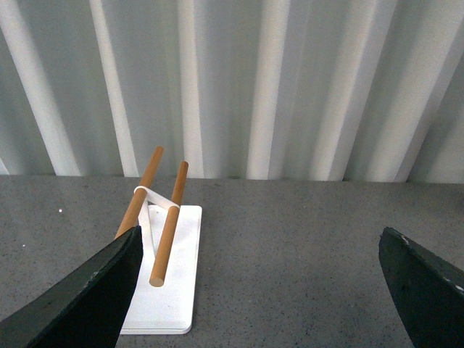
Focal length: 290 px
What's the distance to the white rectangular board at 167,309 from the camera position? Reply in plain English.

The camera is 15.3 in from the white rectangular board at 167,309.

